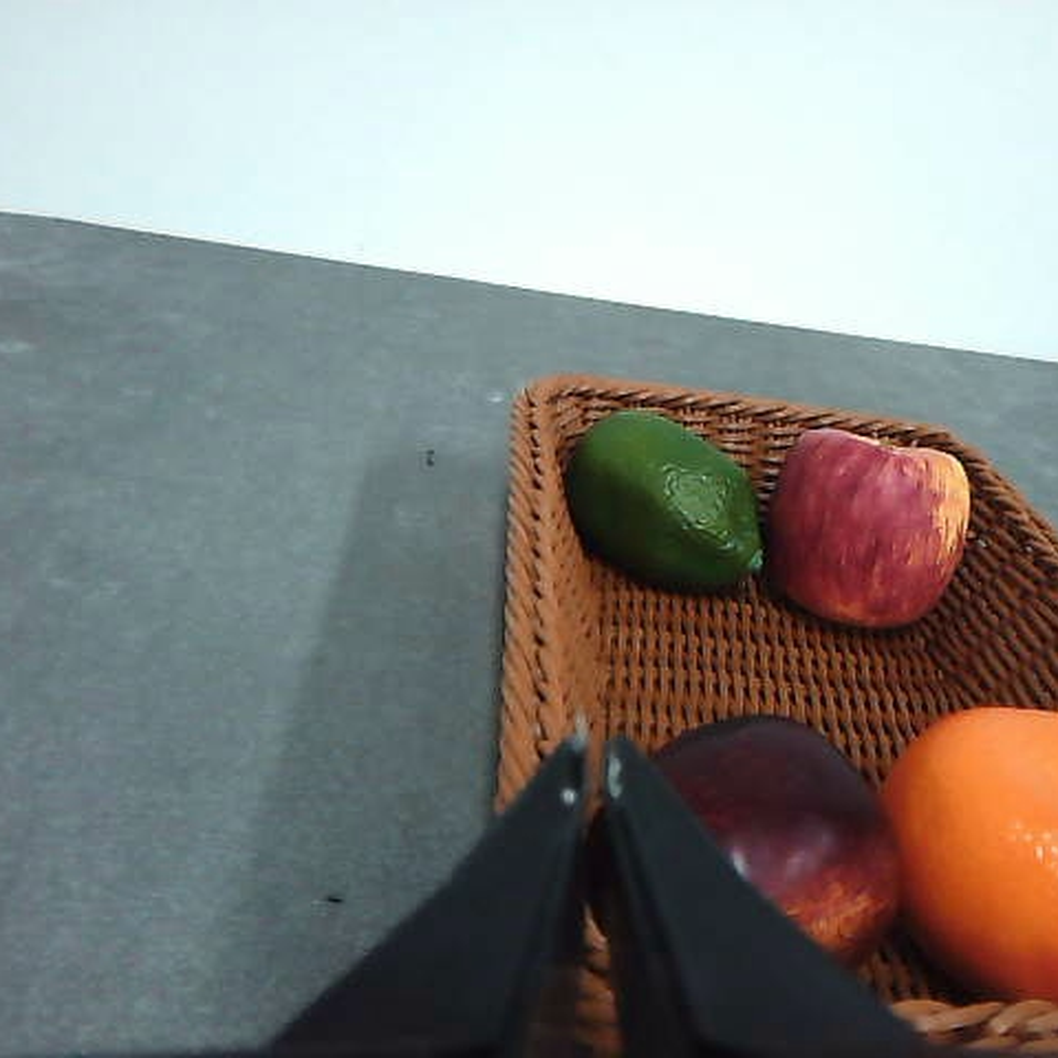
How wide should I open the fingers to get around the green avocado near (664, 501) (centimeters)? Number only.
5.8

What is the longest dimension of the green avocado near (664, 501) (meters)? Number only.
0.083

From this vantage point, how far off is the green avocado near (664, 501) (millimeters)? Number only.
357

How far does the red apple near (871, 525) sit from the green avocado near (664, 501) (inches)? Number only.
2.8

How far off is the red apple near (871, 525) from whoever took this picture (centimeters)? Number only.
34.3

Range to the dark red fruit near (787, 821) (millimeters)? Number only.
208

